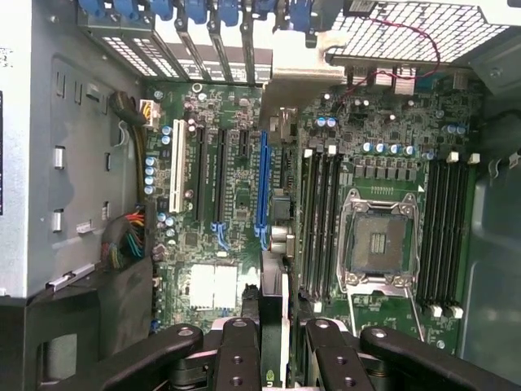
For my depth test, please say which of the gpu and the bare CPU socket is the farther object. bare CPU socket
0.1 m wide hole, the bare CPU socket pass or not yes
